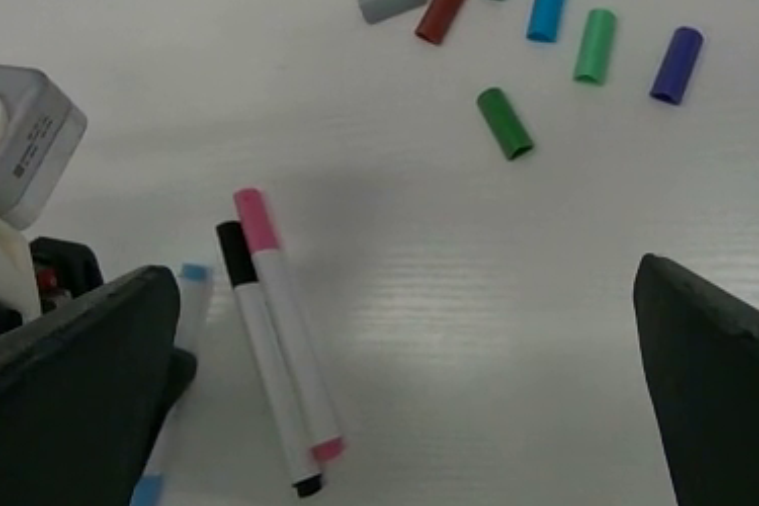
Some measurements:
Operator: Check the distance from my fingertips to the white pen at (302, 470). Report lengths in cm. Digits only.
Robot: 21.1
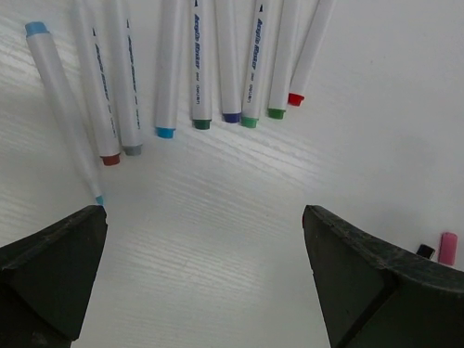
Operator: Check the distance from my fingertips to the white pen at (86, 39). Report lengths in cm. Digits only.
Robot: 13.0
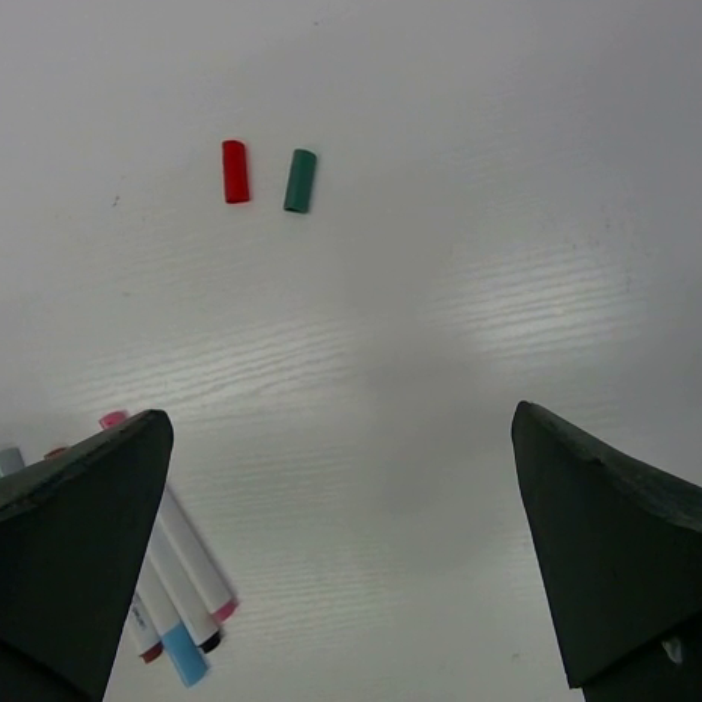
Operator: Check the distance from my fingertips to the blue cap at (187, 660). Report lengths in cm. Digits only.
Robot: 23.0
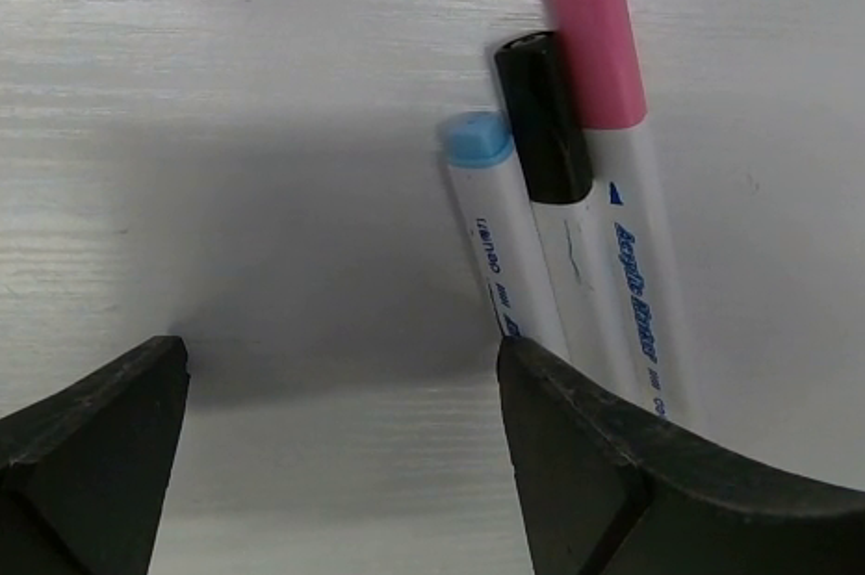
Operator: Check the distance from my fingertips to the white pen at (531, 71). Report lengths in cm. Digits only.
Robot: 6.6
